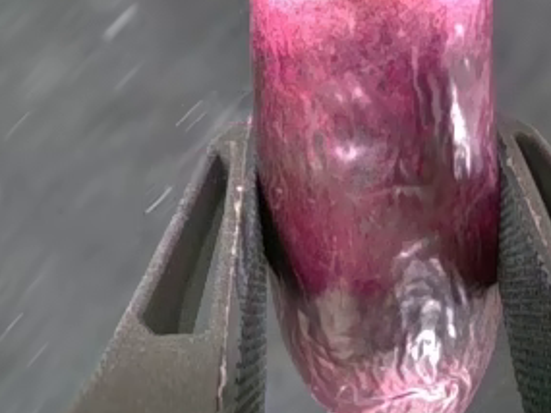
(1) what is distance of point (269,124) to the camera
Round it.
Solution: 0.11 m
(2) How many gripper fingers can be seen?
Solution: Two gripper fingers can be seen.
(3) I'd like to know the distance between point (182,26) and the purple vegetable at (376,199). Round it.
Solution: 0.10 m
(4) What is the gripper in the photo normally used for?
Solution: Grasping and holding objects
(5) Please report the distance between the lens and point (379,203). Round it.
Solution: 0.10 m
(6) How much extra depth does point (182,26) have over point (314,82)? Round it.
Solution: 0.08 m
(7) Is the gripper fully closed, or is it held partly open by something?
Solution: It is partly open, with its fingers on either side of a shiny purple-pink object.
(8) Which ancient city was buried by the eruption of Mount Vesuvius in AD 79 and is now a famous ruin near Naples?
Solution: The city was Pompeii.
